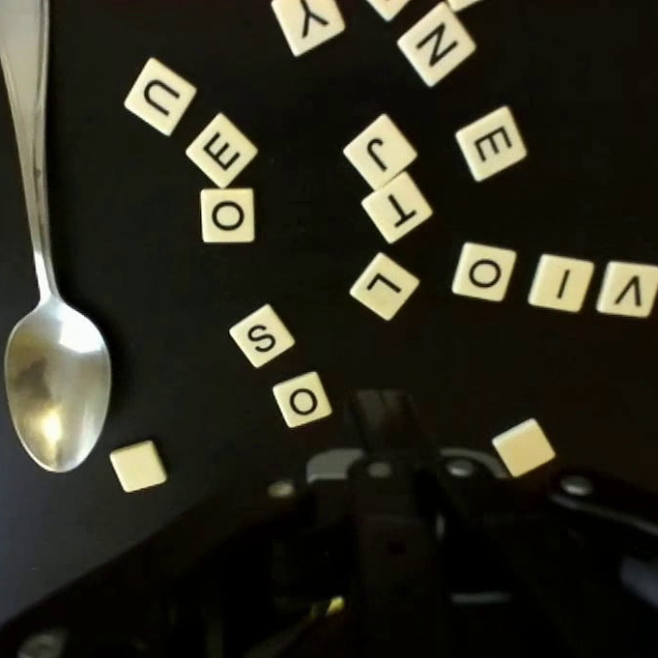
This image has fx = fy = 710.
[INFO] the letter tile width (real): 2.0 centimeters
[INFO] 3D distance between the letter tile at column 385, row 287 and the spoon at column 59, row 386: 12.9 centimeters
